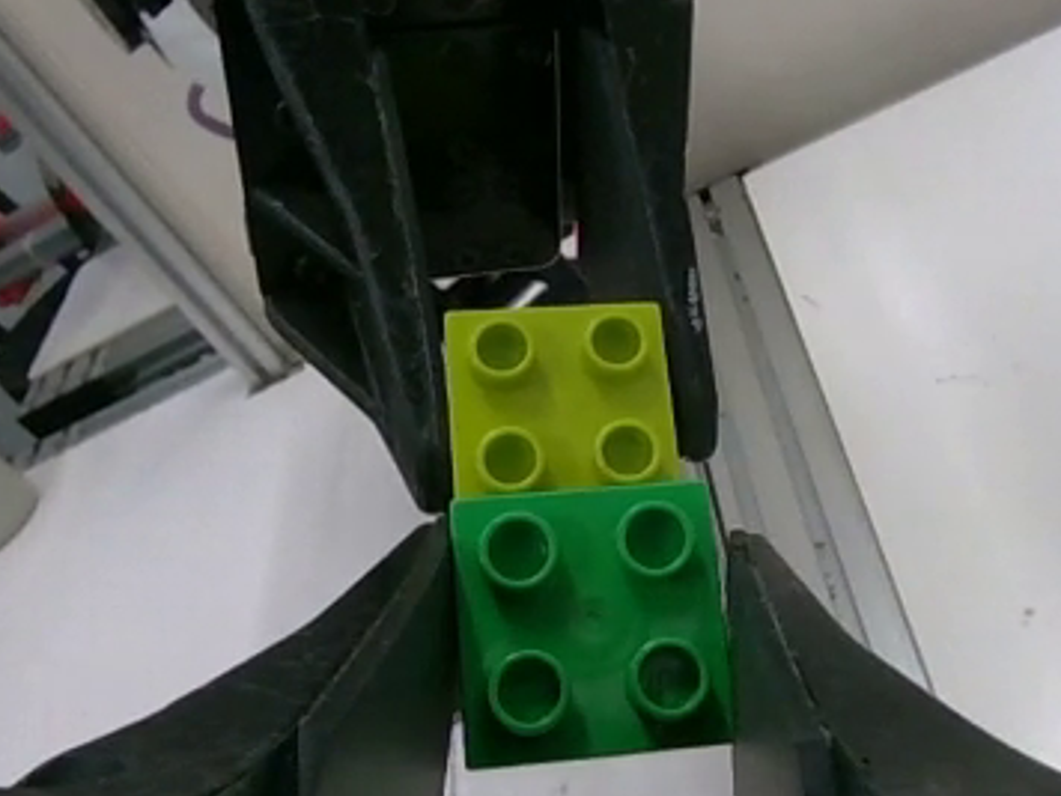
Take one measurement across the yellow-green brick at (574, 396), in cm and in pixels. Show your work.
Physical span: about 3.0 cm
Opposite edges: (452, 405), (669, 390)
Span in the image = sqrt((669 - 452)^2 + (405 - 390)^2) = 218 px
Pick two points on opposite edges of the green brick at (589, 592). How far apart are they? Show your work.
Physical span: about 3.1 cm
Opposite edges: (582, 492), (601, 754)
Span in the image = sqrt((601 - 582)^2 + (754 - 492)^2) = 263 px
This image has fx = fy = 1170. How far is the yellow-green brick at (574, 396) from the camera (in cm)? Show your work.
Depth = focal length * physical span / span in the image = 1170 * 3.0 / 218 = 16.1 cm
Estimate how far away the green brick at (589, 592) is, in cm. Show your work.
Depth = focal length * physical span / span in the image = 1170 * 3.1 / 263 = 13.8 cm
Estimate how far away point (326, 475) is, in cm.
73.9
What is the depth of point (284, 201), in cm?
20.7
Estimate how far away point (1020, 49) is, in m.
0.73
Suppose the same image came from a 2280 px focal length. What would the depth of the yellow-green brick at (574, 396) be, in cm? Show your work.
Depth = focal length * physical span / span in the image = 2280 * 3.0 / 218 = 31.4 cm
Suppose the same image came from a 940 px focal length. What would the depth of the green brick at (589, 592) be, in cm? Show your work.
Depth = focal length * physical span / span in the image = 940 * 3.1 / 263 = 11.1 cm
